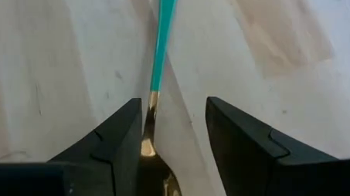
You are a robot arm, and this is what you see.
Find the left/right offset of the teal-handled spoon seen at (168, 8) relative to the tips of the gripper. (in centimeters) 0.3 cm to the left
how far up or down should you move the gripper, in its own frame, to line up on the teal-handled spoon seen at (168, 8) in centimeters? 3.8 cm up
